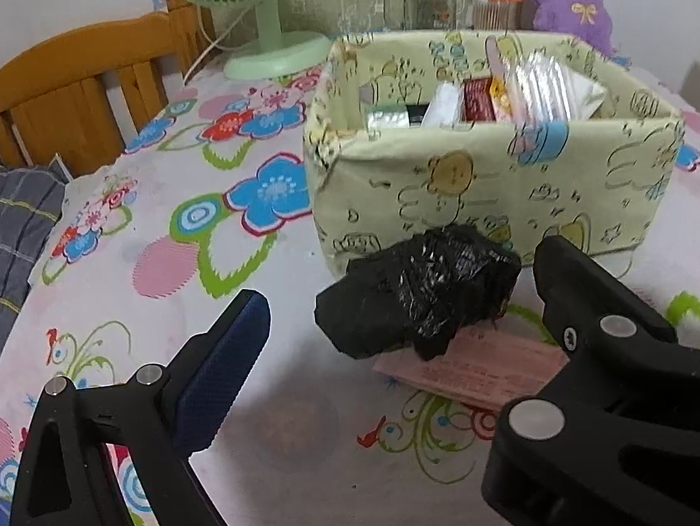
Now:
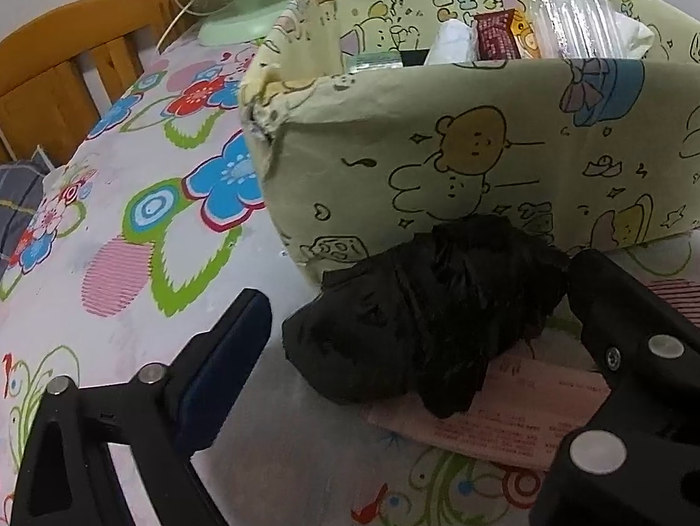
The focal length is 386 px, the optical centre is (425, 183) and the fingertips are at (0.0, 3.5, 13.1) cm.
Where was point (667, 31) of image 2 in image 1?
[616, 89]
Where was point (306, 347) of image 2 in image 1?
[332, 314]
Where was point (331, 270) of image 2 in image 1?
[354, 258]
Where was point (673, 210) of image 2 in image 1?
[609, 228]
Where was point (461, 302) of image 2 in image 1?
[441, 284]
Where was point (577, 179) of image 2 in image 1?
[525, 201]
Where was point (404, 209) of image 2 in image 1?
[407, 217]
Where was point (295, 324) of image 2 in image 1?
[325, 297]
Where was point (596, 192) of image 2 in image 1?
[541, 210]
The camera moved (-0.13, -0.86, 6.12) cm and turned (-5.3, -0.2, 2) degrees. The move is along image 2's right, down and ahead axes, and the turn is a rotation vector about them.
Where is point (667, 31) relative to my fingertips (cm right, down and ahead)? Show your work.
Match in image 1: (616, 89)
Lens distortion: too large to triangulate
Depth ≈ 16.1 cm
Right of the camera ≈ 12.6 cm
Down from the camera ≈ -7.9 cm
Offset = (right, down, depth) − fingertips = (12.6, -7.9, 16.1) − (0.0, 3.5, 13.1) = (12.6, -11.4, 3.0) cm
Between the fingers? no
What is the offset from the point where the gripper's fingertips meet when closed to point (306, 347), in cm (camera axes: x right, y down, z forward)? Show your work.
Match in image 1: (332, 314)
Lens distortion: too large to triangulate
Depth ≈ 11.2 cm
Right of the camera ≈ -3.8 cm
Down from the camera ≈ 5.3 cm
Offset = (right, down, depth) − fingertips = (-3.8, 5.3, 11.2) − (0.0, 3.5, 13.1) = (-3.8, 1.8, -1.9) cm
Between the fingers? maybe
